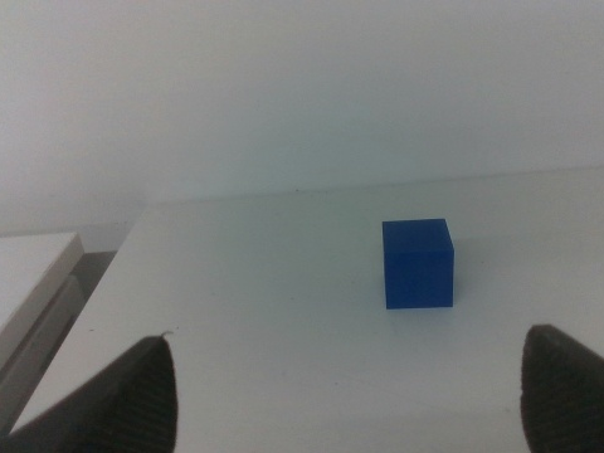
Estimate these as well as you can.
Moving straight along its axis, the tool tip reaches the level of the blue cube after 26.6 centimetres.
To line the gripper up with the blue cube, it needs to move 5.8 centimetres right.
